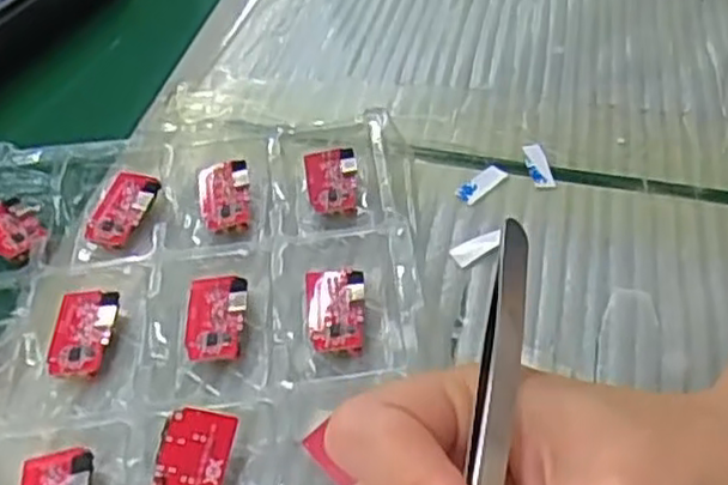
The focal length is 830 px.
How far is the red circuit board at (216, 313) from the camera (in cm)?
30.5
